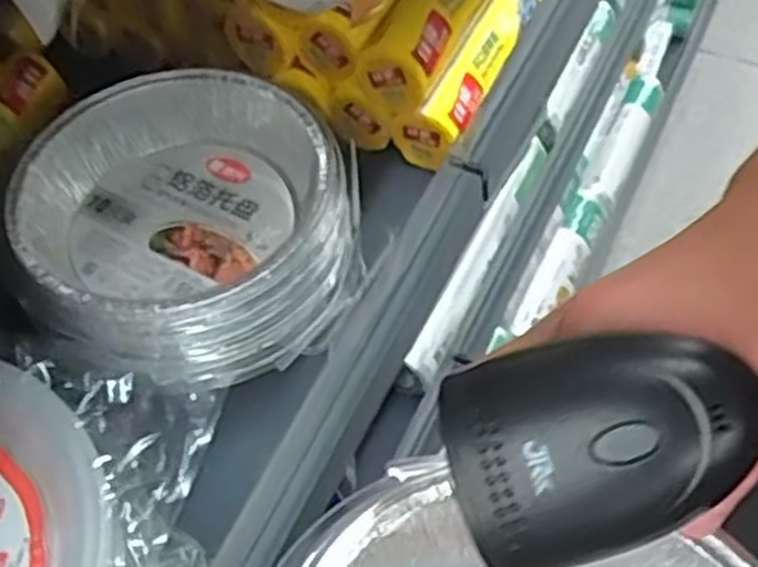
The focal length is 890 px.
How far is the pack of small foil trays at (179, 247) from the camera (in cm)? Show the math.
Edges: (1, 228), (357, 228)
True size ≈ 20.1 cm
Size in pixels = 357 − 1 = 356 px
Depth = focal length × true size / size in pixels = 890 × 20.1 / 356 = 50.2 cm
